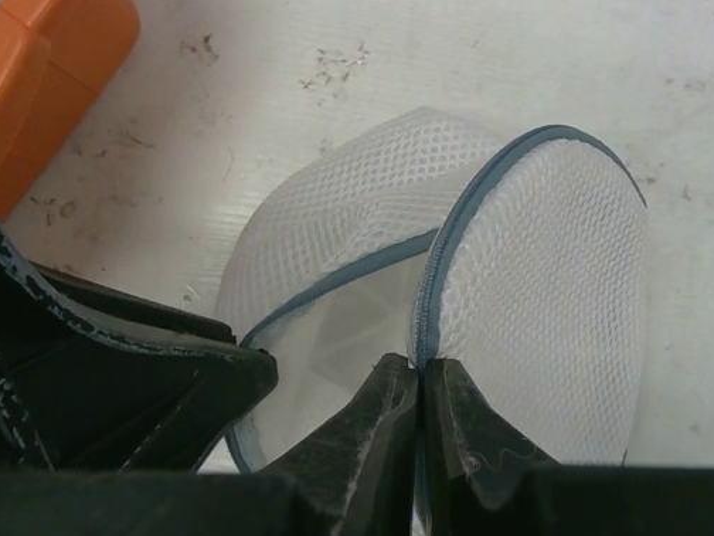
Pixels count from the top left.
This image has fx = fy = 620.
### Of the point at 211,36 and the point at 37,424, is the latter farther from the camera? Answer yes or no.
no

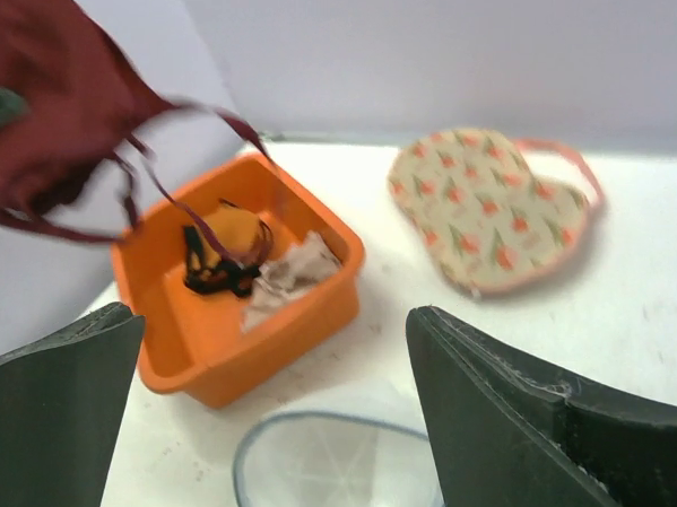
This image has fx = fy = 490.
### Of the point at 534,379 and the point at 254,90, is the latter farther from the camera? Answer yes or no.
yes

